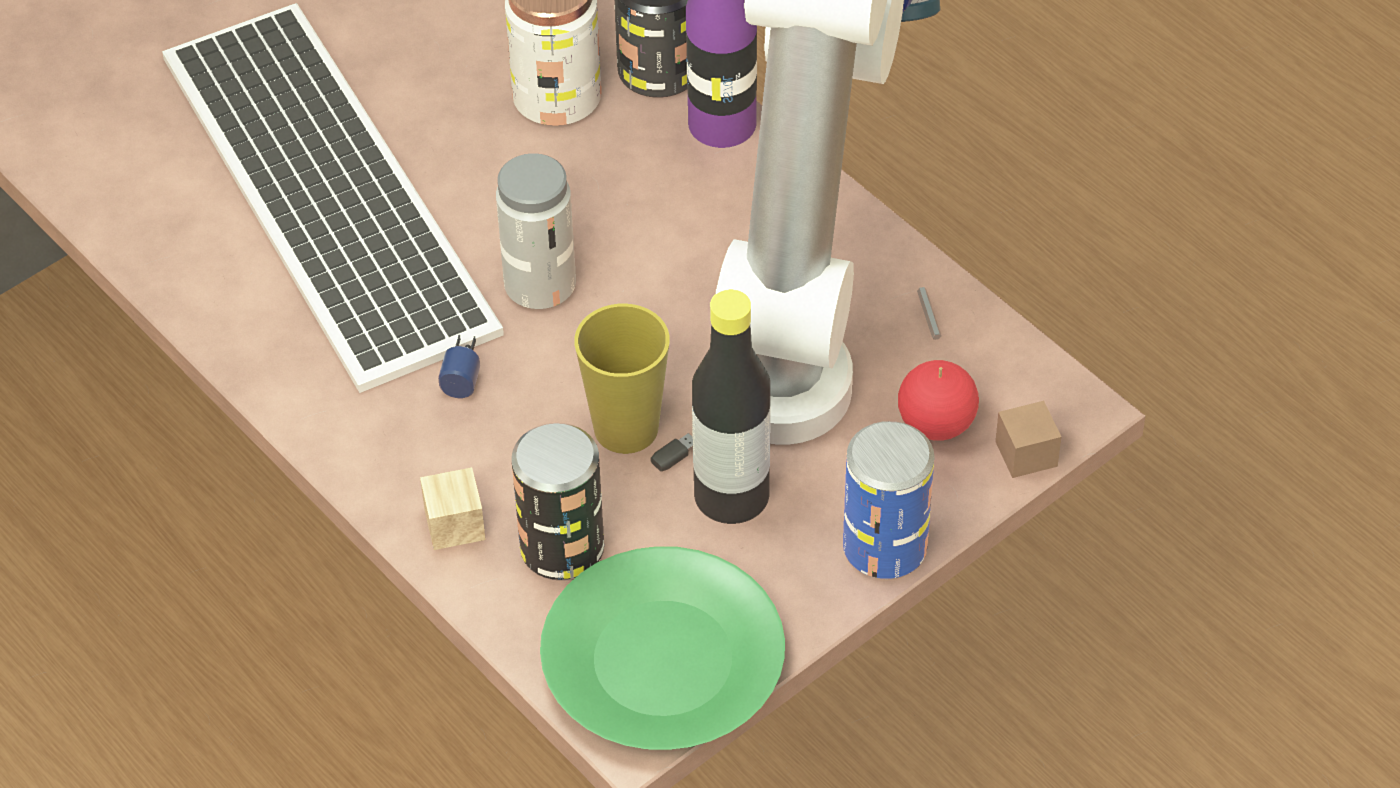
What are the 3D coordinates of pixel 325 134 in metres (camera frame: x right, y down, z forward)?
(-0.325, -0.225, 2.686)

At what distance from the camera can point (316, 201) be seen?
2.639m

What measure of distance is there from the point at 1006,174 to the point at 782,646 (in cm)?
144.0

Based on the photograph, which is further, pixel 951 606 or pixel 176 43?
pixel 951 606

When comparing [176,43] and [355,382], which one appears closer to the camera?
[355,382]

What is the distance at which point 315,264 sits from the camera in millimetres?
2592

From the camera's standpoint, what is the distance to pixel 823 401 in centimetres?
247.1

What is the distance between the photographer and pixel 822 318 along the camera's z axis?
238.7cm

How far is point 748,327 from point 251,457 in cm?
125.6

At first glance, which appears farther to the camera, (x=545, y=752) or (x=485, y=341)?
(x=545, y=752)

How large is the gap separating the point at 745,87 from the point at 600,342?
0.316 m

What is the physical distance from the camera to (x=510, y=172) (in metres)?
2.495

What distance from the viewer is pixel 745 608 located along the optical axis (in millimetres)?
2372

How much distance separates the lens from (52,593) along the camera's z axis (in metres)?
3.309

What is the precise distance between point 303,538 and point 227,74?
2.486 ft

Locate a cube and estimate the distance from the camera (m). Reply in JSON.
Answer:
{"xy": [1028, 439], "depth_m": 2.440}

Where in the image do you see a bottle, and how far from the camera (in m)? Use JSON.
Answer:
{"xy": [731, 417], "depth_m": 2.334}

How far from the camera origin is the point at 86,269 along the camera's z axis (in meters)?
2.642

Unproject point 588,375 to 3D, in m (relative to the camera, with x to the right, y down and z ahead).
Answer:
(-0.087, -0.014, 2.409)
